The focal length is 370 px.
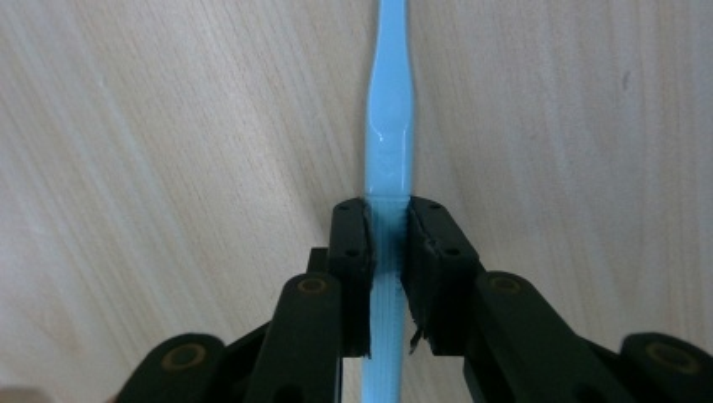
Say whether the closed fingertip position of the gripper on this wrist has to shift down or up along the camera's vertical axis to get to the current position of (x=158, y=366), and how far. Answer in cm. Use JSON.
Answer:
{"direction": "down", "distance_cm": 1.7}

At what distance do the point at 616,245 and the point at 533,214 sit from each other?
1.13 inches

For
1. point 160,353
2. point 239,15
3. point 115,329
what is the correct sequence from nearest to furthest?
1. point 160,353
2. point 239,15
3. point 115,329

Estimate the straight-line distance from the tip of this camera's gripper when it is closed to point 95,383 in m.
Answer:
0.11

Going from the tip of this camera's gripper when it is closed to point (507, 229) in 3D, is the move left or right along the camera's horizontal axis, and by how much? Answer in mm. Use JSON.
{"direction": "right", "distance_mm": 35}

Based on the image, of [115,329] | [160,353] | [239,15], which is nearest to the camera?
[160,353]

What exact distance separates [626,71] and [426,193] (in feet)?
0.21

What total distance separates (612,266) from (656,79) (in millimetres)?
55

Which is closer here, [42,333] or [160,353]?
[160,353]

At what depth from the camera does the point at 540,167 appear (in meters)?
0.10

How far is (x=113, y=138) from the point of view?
101 millimetres

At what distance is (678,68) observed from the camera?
3.83 inches

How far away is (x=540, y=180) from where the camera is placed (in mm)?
105

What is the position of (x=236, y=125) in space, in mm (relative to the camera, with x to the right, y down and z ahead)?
(-33, -21, 100)

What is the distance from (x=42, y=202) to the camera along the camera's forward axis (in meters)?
0.10

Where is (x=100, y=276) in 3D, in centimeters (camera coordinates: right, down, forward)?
(-7.9, 2.3, 11.2)

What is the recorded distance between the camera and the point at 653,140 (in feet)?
0.34

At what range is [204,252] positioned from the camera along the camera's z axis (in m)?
0.11

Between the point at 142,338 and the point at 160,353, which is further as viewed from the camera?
the point at 142,338

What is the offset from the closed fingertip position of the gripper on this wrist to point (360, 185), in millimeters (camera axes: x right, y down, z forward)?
(-9, -12, -19)

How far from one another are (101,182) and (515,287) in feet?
0.36

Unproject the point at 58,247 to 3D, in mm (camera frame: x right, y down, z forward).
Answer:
(-90, 14, 109)

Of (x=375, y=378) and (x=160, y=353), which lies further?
(x=375, y=378)

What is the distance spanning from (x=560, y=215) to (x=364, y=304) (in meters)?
0.07

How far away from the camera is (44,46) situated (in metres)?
0.09

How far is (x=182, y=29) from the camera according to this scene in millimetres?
94

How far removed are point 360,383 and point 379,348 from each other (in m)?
0.02
